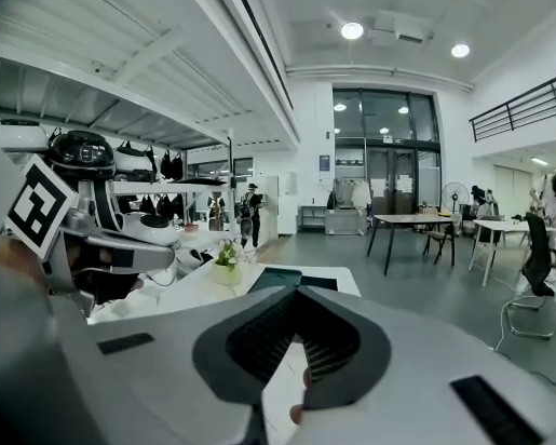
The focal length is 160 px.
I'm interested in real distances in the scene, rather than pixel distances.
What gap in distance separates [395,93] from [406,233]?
14.570 feet

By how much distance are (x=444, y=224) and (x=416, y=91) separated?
478.7cm

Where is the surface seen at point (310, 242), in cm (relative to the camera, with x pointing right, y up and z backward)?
(72.7, -45.9, -364.5)

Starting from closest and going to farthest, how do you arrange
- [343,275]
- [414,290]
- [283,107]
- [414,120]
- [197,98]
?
1. [343,275]
2. [414,290]
3. [197,98]
4. [283,107]
5. [414,120]

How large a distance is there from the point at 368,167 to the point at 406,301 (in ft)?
13.013

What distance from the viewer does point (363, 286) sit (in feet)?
5.631

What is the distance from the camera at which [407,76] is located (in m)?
2.793

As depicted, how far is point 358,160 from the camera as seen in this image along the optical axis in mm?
4171

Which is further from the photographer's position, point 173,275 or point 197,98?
point 197,98

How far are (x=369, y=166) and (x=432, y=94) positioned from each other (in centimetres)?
342.5

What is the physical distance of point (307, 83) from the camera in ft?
13.184

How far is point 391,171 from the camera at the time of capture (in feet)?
12.990

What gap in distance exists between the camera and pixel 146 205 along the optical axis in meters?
1.246

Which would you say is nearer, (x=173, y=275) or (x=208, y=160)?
(x=173, y=275)

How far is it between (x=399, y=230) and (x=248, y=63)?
4.993 metres

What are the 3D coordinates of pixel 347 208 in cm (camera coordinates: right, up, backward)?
(187.1, 35.4, -417.4)

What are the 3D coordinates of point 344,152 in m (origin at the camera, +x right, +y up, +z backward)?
(1.933, 2.032, -4.258)

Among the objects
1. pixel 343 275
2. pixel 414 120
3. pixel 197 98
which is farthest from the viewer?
pixel 414 120

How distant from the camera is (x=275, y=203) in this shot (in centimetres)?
440.8

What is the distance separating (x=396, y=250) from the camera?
8.632 feet

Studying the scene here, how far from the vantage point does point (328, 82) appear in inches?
151.08

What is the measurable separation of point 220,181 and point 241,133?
3208 millimetres

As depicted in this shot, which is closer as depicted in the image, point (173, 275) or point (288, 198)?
point (173, 275)
